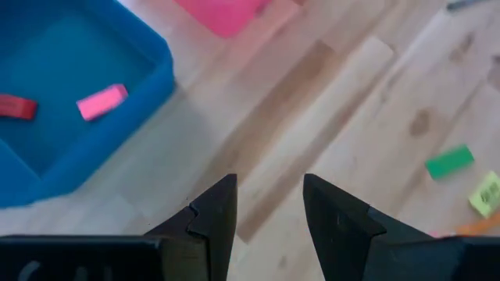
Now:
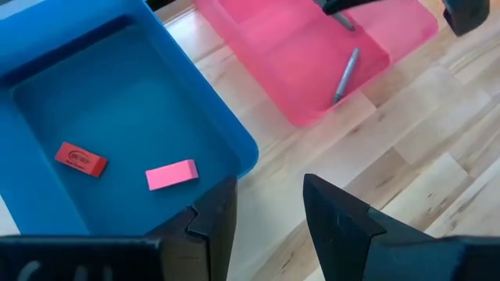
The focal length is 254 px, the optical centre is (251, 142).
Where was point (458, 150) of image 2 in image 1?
[383, 31]
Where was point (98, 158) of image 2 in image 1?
[25, 101]
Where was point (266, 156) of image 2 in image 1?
[196, 68]
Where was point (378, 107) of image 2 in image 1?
[301, 4]
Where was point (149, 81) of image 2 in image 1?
[64, 19]
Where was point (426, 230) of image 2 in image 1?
[360, 108]
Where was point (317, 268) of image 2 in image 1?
[261, 160]
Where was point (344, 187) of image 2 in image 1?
[277, 84]
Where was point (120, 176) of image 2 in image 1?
[53, 114]
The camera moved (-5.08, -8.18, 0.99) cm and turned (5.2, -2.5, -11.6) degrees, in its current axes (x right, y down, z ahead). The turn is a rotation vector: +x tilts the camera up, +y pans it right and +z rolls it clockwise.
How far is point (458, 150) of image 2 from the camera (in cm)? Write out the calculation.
Match in image 1: (383, 31)
Lens distortion: small
With the camera's turn undone = (383, 31) rotated by (-5.2, 2.5, 11.6) degrees = (411, 84)
Shift in y = 84 - 150 = -66 px
Pixels from centre = 84 - 142 = -58 px
Depth = (focal length * move down - pixels from centre * move ahead) / shift = (254 * (-8.18) - (-58) * 0.99) / (-66) = (-2077.72 - (-57.42)) / (-66) = -2020.3 / (-66) = 30.6 cm
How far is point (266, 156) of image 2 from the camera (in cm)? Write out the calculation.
Match in image 1: (196, 68)
Lens distortion: small
With the camera's turn undone = (196, 68) rotated by (-5.2, 2.5, 11.6) degrees = (222, 85)
Shift in y = 85 - 156 = -71 px
Pixels from centre = 85 - 142 = -57 px
Depth = (focal length * move down - pixels from centre * move ahead) / shift = (254 * (-8.18) - (-57) * 0.99) / (-71) = (-2077.72 - (-56.43)) / (-71) = -2021.29 / (-71) = 28.5 cm
